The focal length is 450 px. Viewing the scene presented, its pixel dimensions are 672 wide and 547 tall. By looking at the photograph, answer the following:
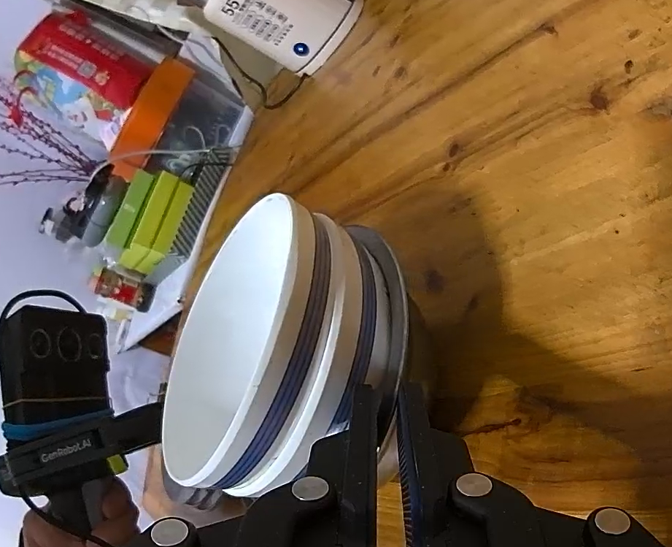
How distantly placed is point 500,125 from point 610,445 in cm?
16.3

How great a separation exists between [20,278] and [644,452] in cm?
146.1

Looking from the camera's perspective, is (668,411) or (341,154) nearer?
(668,411)

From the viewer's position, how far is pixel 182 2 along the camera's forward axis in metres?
0.52

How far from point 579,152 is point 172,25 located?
0.71 metres

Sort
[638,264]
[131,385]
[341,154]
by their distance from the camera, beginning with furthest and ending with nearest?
[131,385] > [341,154] > [638,264]

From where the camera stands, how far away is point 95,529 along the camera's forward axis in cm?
21.1

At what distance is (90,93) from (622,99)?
3.067 ft

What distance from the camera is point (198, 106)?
880 millimetres

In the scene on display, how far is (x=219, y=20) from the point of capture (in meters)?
0.51

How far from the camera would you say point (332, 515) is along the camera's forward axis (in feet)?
0.25

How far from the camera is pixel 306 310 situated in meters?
0.12

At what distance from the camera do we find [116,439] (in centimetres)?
19.6

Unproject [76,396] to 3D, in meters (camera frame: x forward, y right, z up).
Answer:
(0.247, -0.169, -0.077)

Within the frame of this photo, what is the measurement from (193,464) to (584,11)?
28.0cm

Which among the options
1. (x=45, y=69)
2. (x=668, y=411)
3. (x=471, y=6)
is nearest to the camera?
(x=668, y=411)

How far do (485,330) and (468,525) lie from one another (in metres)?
0.11

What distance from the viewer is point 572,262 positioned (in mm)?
148

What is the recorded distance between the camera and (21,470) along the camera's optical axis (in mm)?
183

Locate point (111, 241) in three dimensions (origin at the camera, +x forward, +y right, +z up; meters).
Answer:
(0.778, -0.429, 0.062)

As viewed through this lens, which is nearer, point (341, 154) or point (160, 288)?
point (341, 154)

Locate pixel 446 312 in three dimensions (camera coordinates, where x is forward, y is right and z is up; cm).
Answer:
(19.5, 4.9, -1.8)

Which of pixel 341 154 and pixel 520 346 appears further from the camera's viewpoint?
pixel 341 154
